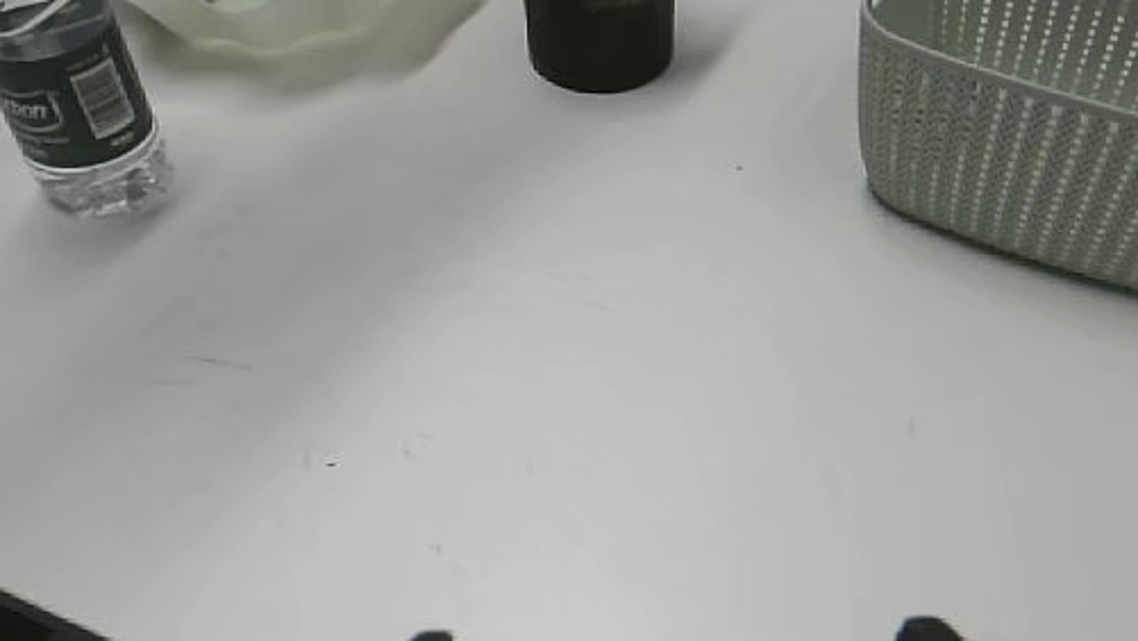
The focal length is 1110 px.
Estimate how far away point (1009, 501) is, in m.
0.417
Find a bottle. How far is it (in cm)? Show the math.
Location: (64, 103)
Edges: (3, 112), (133, 64)
Apparent size = √((133 − 3)² + (112 − 64)²) = 139 px
Physical size ≈ 5.6 cm
Depth = focal length × physical size ÷ apparent size = 1110 × 5.6 ÷ 139 = 44.7 cm
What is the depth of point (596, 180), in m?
0.537
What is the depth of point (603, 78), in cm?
58.0
